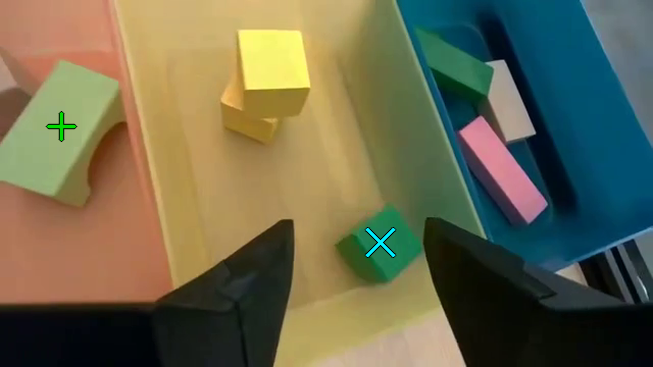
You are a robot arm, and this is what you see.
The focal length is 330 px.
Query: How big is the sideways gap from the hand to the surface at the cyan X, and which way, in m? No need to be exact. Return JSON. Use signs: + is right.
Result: {"right_m": 0.02}
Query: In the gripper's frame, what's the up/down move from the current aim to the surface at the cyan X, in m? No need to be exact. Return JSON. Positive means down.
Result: {"down_m": 0.03}
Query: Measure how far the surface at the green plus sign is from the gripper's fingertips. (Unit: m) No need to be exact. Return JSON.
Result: {"result_m": 0.14}
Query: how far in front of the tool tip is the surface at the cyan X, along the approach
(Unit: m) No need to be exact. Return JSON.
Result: {"result_m": 0.05}
